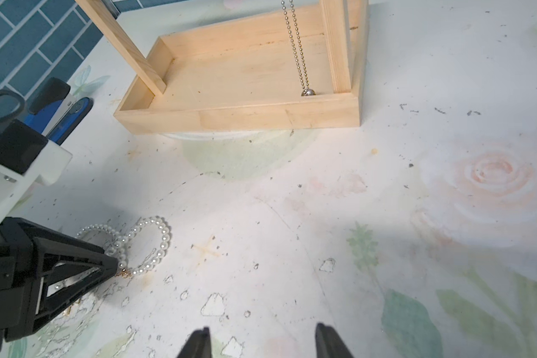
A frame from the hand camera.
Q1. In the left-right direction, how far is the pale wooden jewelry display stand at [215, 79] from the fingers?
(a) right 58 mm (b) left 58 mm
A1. (b)

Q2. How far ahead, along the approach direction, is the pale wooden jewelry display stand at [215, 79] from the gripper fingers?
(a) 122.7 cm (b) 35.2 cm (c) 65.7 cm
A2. (b)

